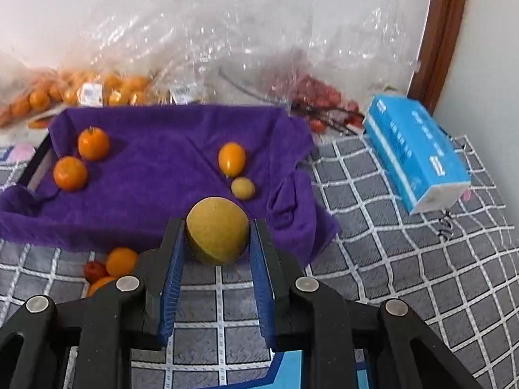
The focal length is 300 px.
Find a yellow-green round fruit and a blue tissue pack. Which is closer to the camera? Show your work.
Yellow-green round fruit: at (217, 230), depth ≈ 10.4 cm
Blue tissue pack: at (416, 152), depth ≈ 28.2 cm
Depths: 10.4 < 28.2
Closer: yellow-green round fruit
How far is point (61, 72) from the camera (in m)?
0.503
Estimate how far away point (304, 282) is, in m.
0.074
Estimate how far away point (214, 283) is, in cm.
25.1
